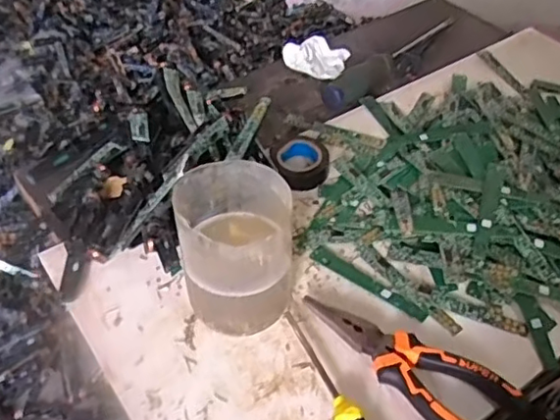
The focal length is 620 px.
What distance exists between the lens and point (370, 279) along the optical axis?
0.470m

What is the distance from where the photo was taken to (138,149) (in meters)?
0.523

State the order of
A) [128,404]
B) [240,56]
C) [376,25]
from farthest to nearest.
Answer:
[240,56] → [376,25] → [128,404]

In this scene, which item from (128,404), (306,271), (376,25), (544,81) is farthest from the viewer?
(376,25)

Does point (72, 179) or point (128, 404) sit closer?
point (128, 404)

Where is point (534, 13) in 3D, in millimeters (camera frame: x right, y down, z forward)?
(517, -400, 1252)

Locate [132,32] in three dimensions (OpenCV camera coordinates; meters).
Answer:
(-0.325, -0.391, 1.369)

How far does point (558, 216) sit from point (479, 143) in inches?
3.74

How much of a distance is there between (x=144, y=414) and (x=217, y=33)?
3.625 ft

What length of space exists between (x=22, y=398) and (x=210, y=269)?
2.022ft

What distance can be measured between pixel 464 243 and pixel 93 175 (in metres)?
0.310

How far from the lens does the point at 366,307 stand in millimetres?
453

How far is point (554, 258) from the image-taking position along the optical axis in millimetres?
470

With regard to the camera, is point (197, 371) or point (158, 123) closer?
point (197, 371)

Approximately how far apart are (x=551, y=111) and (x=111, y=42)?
1046 millimetres

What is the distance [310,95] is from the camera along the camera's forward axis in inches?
25.13

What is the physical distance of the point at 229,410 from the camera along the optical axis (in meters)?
0.395

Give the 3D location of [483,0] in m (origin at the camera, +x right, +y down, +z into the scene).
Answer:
(0.420, -0.431, 1.267)

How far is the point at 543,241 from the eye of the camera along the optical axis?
47.6 centimetres

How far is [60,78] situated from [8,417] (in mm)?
731

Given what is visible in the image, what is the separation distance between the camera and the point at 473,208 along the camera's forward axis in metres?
0.493

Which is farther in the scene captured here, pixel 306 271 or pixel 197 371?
pixel 306 271

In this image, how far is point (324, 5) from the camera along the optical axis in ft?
4.564
